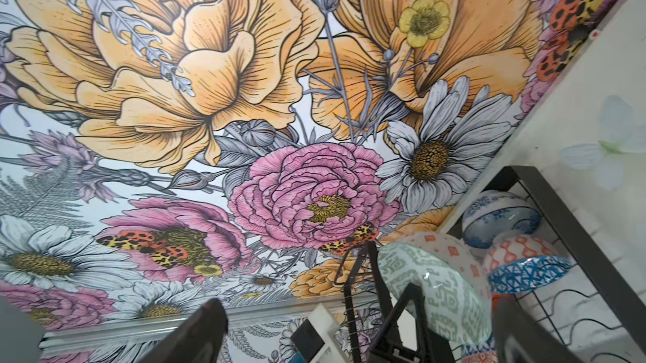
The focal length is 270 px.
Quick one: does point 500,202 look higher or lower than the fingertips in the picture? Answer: higher
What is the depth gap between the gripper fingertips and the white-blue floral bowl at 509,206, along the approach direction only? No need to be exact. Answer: 26 cm
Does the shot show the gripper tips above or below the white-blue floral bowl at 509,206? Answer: below
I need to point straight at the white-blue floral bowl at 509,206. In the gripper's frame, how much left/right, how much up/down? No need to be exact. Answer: 22 cm to the right, then 15 cm down
